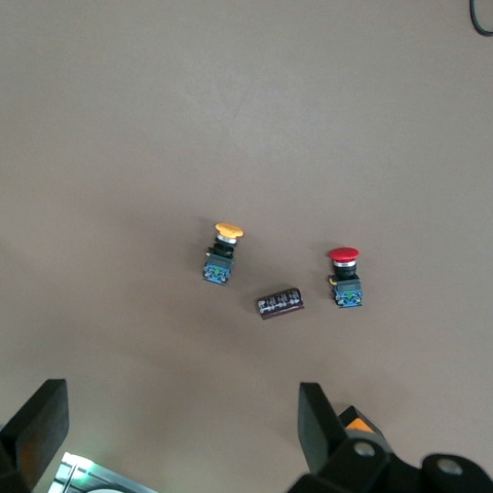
With respect to the gripper, is the yellow cap located at (x=227, y=230) located on the left or on the right?

right

Tell me how much farther the gripper must advance to line up with the red-capped button. Give it in cm. Leave out the unit.

37.0

In the camera's picture, would you move the gripper up or down to point at the yellow cap located at (x=227, y=230)?

up

How far do I shift left or right to line up with the red-capped button, in cm?

19.0 right

